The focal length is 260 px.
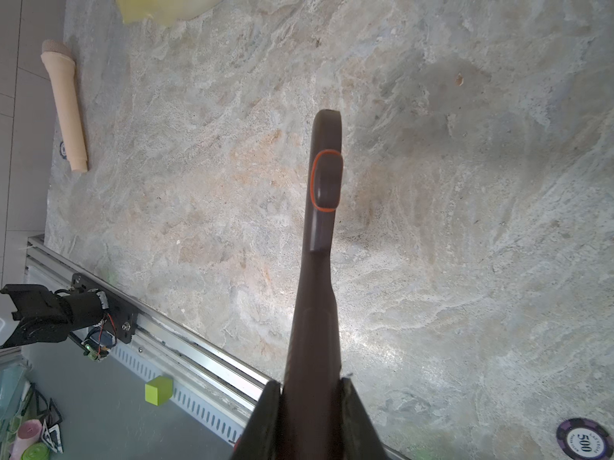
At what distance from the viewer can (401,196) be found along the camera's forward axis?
1.009 feet

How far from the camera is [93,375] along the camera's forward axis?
0.524 metres

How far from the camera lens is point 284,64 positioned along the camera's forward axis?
367mm

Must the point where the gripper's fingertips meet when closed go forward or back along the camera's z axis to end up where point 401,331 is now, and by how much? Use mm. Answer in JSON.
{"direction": "forward", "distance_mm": 214}

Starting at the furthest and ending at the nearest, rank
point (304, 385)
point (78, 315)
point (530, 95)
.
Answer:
point (78, 315), point (530, 95), point (304, 385)

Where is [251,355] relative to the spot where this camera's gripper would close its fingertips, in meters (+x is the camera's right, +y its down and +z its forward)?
(-0.081, 0.124, 0.291)

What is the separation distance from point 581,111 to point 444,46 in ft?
0.460

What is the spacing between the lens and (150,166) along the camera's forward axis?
46.4cm

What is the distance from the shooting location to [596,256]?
0.799 ft

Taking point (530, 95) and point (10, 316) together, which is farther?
point (10, 316)

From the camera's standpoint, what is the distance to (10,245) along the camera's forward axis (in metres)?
0.616

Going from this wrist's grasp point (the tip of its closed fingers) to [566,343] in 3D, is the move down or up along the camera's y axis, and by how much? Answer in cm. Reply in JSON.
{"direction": "down", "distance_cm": 4.6}

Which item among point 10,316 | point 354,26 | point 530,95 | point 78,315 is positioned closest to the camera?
point 530,95

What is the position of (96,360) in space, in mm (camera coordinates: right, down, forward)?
(-445, 258, 518)

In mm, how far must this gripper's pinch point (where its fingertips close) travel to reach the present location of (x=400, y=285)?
243

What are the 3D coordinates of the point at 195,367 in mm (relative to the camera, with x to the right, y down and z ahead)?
(-189, 219, 420)

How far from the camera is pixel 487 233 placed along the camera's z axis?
0.275 m

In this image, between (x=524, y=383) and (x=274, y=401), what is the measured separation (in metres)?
0.311

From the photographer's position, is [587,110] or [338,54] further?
[338,54]

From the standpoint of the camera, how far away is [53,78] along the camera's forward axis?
52.5cm

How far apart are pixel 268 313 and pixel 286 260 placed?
8.0 centimetres

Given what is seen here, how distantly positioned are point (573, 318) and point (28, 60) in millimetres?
1035

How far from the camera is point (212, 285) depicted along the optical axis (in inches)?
16.18

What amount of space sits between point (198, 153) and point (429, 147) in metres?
0.338

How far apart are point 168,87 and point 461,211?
481 mm

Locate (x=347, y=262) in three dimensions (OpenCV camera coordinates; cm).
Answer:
(5.1, 4.1, 33.0)

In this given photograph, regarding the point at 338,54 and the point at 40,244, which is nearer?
the point at 338,54
